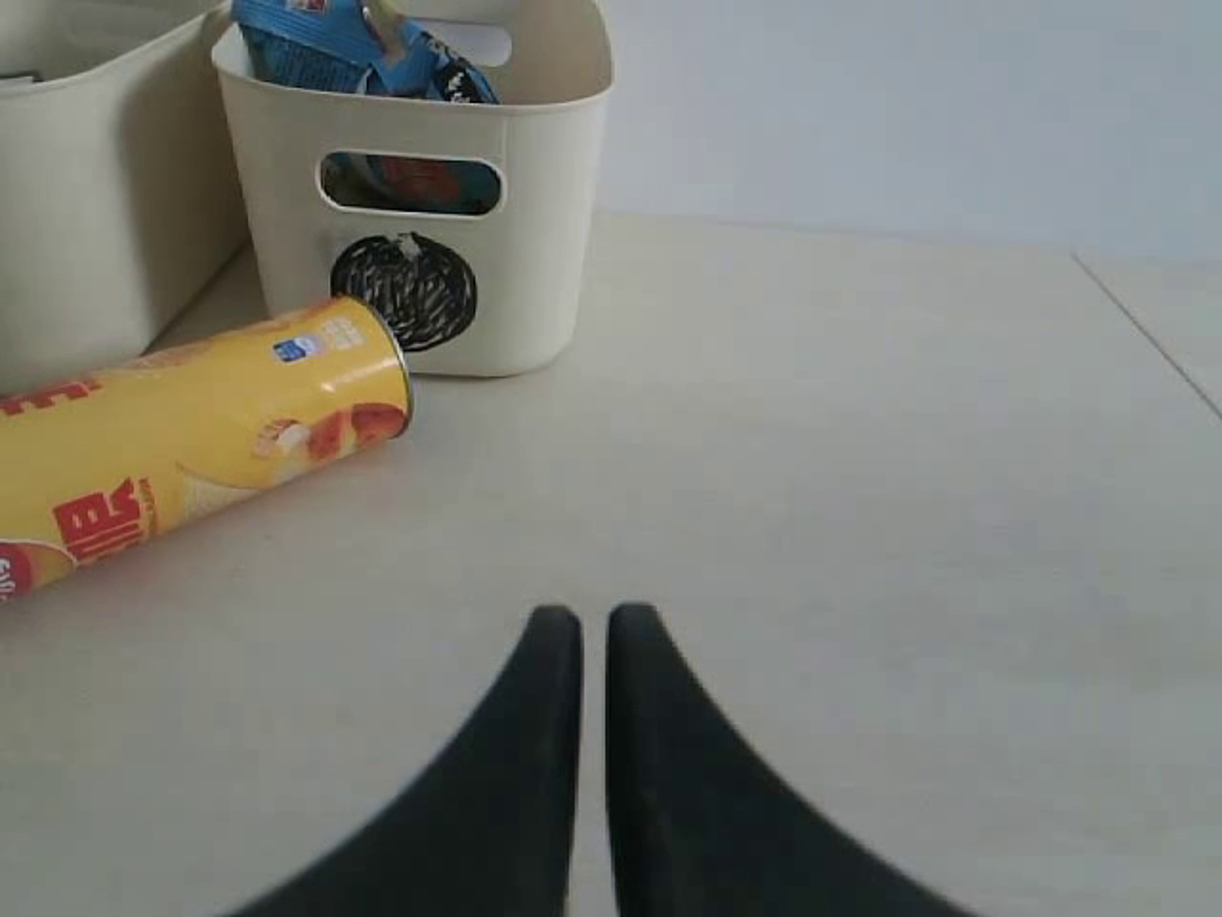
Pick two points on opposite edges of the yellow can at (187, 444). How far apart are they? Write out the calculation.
Real size ≈ 6.3 cm
Edge pixels: (151, 356), (215, 511)
Apparent size = sqrt((215 - 151)^2 + (511 - 356)^2) = 168 px
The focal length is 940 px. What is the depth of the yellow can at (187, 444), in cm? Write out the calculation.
Distance from the camera = focal length * real size / apparent size = 940 * 6.3 / 168 = 35.2 cm
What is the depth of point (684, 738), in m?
0.084
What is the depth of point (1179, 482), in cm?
45.9
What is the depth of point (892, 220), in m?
0.661
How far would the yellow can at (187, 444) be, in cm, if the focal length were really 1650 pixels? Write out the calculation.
Distance from the camera = focal length * real size / apparent size = 1650 * 6.3 / 168 = 61.9 cm
